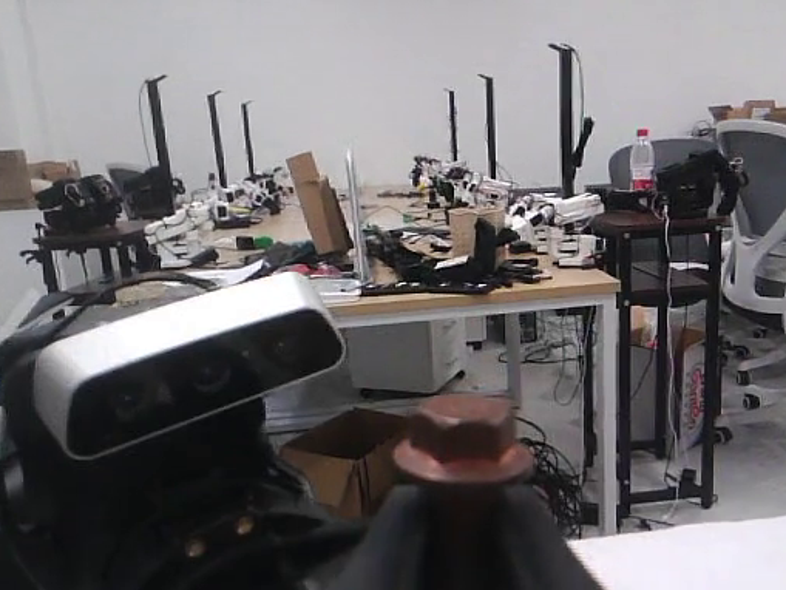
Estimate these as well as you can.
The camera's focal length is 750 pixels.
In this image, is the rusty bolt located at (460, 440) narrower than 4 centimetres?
yes
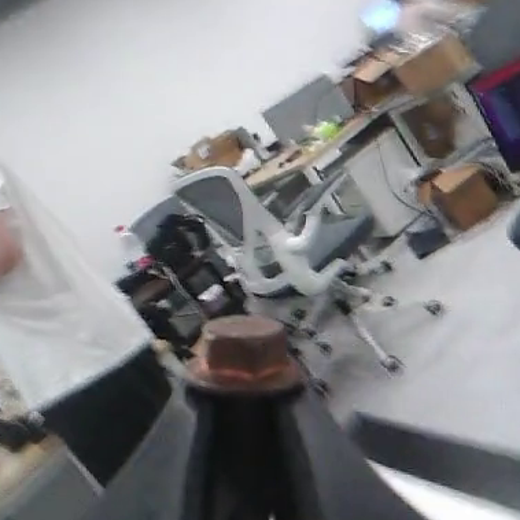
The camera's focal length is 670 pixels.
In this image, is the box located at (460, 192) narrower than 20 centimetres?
no
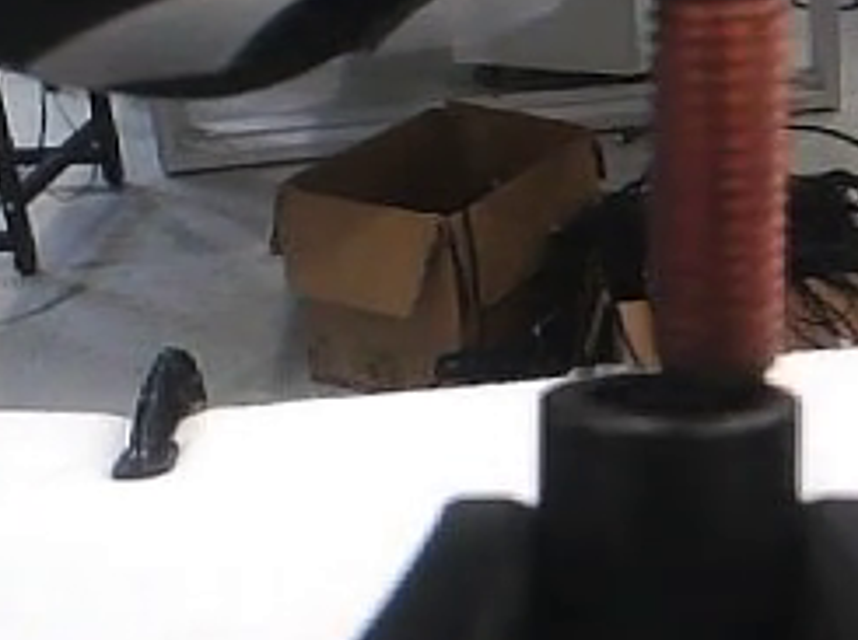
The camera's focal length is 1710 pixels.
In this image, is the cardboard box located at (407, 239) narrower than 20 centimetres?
no
